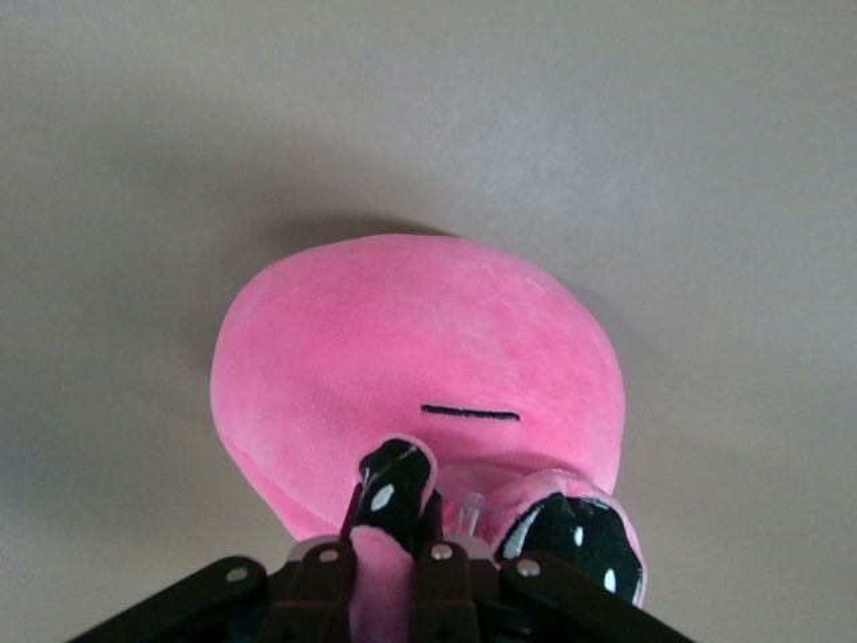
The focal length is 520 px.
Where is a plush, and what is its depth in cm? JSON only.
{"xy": [403, 365], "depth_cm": 18.5}
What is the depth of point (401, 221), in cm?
28.6
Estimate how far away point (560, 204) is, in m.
0.286
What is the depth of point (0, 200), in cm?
27.5
